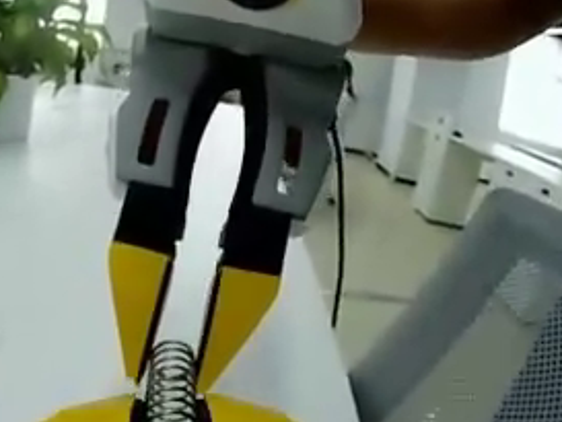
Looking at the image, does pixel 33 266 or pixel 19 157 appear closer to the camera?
pixel 33 266

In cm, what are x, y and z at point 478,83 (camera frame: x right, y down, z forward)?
(224.8, -134.2, 433.7)

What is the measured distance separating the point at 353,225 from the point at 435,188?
1026 millimetres

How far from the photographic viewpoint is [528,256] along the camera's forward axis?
239 millimetres

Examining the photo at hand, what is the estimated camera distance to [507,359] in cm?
23.0

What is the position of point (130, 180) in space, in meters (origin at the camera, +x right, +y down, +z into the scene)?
(-0.052, -0.011, 0.144)

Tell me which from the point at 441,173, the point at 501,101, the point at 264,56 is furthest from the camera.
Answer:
the point at 501,101

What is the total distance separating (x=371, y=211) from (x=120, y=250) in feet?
12.102

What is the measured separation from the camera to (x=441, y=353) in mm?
265

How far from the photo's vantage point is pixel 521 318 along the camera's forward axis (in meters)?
0.232

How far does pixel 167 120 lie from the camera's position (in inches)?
5.91

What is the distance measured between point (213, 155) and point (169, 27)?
2.269 ft

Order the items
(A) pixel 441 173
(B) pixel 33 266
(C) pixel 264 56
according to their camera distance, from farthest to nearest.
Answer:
(A) pixel 441 173, (B) pixel 33 266, (C) pixel 264 56

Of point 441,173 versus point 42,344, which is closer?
point 42,344

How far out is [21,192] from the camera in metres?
0.460

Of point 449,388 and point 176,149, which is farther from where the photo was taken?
point 449,388

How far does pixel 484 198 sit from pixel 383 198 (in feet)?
13.219

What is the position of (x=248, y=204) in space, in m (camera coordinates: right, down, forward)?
(-0.011, -0.002, 0.151)

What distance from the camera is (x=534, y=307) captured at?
0.227 meters

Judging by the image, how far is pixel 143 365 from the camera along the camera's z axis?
13.5 centimetres

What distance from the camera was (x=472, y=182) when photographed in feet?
12.069

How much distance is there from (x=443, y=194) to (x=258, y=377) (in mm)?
3783

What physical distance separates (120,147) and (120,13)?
533.0 cm
